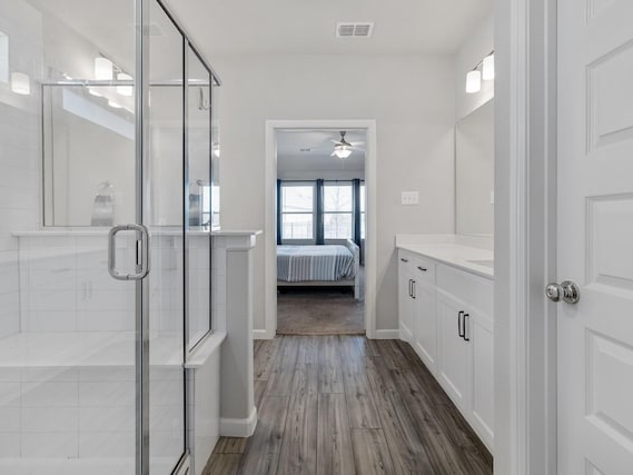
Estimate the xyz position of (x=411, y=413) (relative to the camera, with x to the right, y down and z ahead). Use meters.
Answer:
(0.53, 0.98, 2.04)

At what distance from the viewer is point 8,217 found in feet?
4.48

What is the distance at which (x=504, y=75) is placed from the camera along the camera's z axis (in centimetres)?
114

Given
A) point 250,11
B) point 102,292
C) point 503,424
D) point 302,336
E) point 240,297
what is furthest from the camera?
point 302,336

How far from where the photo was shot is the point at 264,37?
3.09 metres

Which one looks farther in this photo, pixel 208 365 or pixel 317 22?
pixel 317 22

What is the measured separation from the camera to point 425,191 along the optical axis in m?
3.44

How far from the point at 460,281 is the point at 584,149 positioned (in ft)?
3.74

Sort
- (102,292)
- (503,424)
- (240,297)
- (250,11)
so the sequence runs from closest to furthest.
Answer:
(503,424)
(102,292)
(240,297)
(250,11)

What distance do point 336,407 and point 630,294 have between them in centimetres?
167

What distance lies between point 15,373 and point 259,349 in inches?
76.2

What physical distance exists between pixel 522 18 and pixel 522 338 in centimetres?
93

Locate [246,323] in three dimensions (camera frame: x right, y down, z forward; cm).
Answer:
(-35, 43, 185)

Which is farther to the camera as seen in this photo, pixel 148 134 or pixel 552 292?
pixel 148 134

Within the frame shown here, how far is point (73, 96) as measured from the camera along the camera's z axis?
164 cm

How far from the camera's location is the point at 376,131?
3397 millimetres

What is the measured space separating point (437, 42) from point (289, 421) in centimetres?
318

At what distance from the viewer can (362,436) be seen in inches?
72.4

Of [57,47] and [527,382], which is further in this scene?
[57,47]

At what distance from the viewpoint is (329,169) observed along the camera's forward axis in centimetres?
861

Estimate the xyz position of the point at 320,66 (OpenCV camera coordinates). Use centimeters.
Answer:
(4, -158, 338)

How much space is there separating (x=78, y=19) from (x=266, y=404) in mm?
2131

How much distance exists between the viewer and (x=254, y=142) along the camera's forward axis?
339 centimetres
